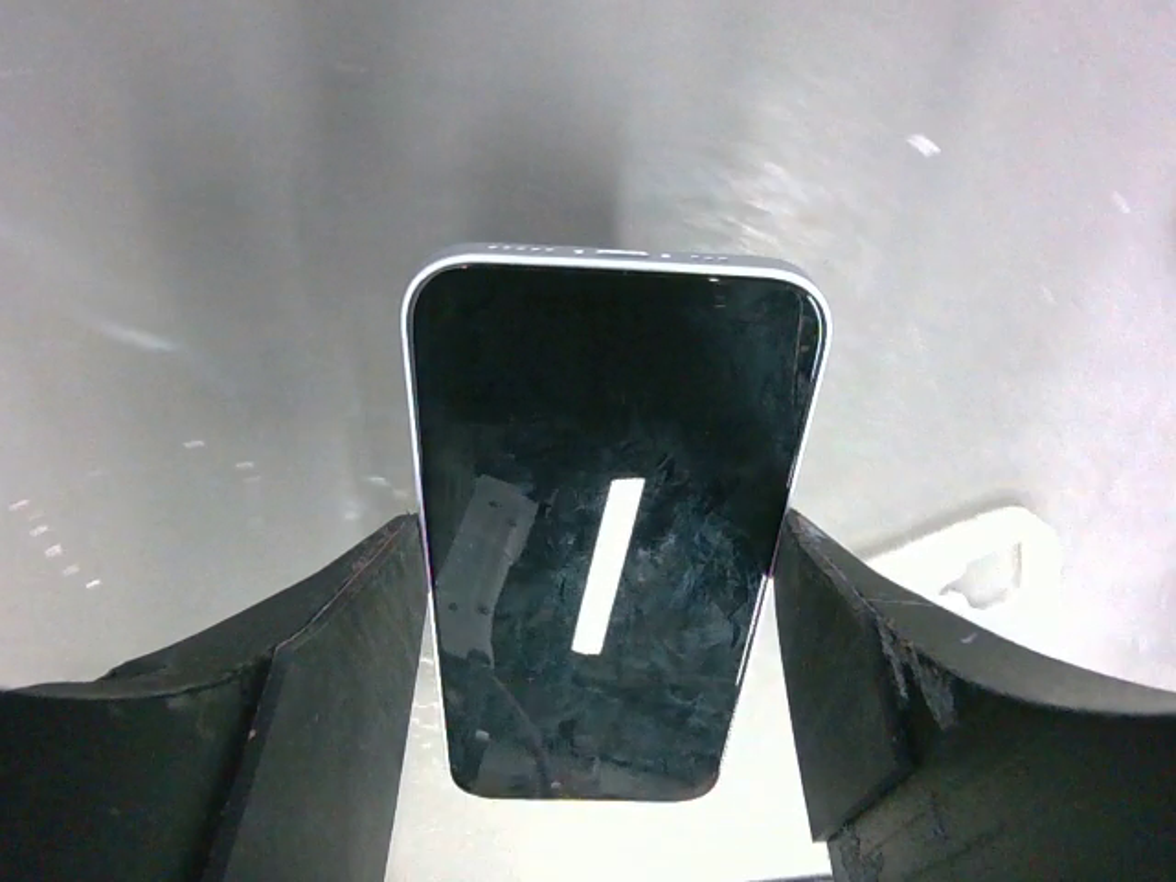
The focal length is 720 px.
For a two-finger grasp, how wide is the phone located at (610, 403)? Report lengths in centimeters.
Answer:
6.8 cm or so.
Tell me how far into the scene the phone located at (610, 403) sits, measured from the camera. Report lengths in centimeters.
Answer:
I'd say 12.3 cm.
